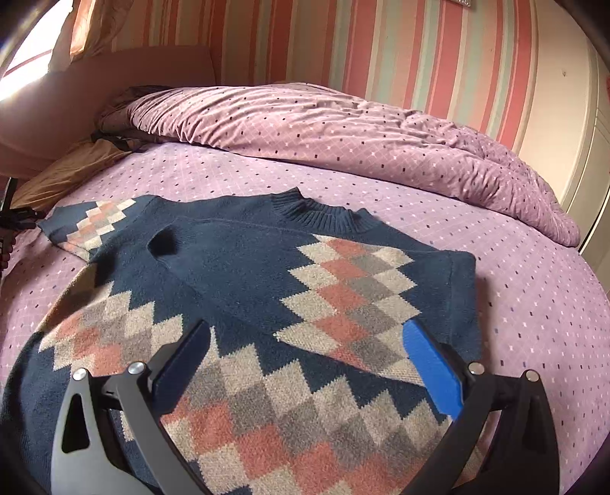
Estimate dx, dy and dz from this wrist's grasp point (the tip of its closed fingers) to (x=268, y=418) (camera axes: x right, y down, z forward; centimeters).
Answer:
(-2.7, 8.3, 0.6)

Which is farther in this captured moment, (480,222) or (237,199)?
(480,222)

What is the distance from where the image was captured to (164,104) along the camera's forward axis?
1.988 feet

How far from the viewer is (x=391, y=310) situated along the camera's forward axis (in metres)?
0.22

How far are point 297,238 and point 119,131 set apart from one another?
3.282ft

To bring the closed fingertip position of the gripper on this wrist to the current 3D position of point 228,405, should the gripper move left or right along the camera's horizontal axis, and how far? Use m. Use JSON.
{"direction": "left", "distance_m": 0.057}

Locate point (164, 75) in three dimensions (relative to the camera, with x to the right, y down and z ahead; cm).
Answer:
(-82.3, -102.5, 90.3)

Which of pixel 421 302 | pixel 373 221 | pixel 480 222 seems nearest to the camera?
pixel 421 302

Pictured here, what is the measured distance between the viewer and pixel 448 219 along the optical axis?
41.3 cm

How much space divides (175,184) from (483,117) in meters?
1.63

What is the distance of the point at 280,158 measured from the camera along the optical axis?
560mm

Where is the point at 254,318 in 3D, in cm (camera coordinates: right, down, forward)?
(-4.6, 6.2, 20.5)

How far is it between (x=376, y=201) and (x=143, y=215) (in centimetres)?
42.0

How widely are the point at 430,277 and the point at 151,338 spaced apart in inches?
12.22

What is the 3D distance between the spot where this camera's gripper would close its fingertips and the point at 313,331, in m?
0.08

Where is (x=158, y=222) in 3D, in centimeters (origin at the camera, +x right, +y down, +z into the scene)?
(-22.5, -4.3, 31.1)

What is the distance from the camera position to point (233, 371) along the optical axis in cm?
16.2

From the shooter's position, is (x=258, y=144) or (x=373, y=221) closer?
(x=373, y=221)

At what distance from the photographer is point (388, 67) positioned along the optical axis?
1.01m

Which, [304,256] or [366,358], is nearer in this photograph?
[366,358]

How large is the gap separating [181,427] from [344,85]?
5.192ft

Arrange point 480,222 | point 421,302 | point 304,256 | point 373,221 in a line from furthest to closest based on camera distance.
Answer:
1. point 480,222
2. point 373,221
3. point 304,256
4. point 421,302

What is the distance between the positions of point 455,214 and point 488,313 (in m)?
0.27

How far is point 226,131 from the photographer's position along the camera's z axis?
0.56 m

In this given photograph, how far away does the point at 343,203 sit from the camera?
415mm

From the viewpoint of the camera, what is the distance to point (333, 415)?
141 millimetres

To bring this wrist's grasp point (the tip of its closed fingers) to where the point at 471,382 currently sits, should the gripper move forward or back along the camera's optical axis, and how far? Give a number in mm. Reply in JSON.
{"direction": "back", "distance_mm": 73}
